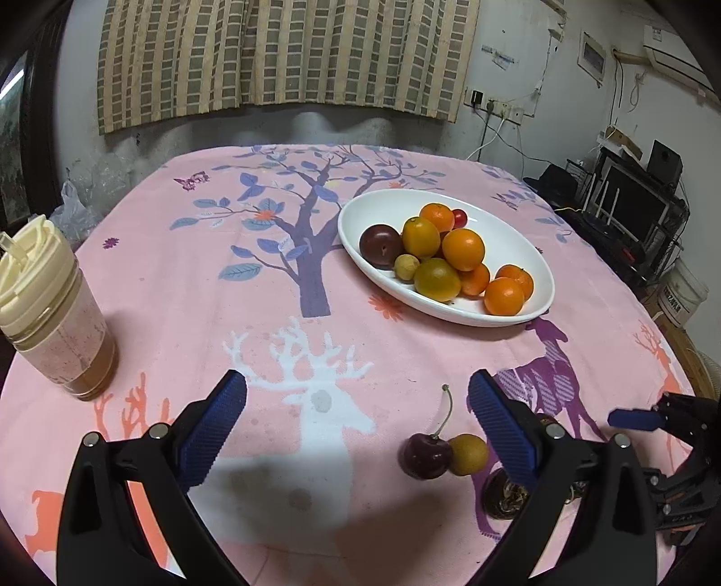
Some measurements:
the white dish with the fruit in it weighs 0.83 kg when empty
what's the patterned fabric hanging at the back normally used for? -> covering a window
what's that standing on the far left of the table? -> it's a clear container with a cream-colored lid and some brown stuff inside.
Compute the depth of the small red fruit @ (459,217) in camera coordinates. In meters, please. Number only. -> 0.343
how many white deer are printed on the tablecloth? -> just one
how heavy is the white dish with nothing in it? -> 0.83 kg
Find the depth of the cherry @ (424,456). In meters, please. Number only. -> 0.133
